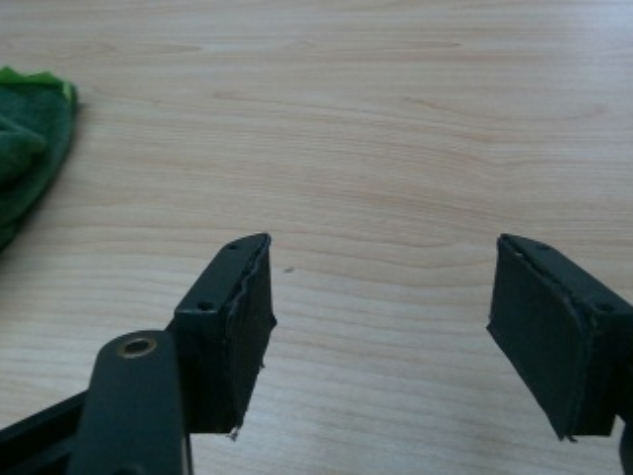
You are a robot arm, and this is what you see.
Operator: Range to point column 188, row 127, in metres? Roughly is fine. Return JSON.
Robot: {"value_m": 0.25}
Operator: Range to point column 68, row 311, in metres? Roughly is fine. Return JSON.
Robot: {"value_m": 0.18}
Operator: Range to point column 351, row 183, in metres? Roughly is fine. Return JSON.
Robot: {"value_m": 0.20}
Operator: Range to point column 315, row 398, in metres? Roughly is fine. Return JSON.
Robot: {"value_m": 0.14}
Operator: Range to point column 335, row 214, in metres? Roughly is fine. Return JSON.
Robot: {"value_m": 0.19}
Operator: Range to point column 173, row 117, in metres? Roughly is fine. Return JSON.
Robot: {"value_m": 0.25}
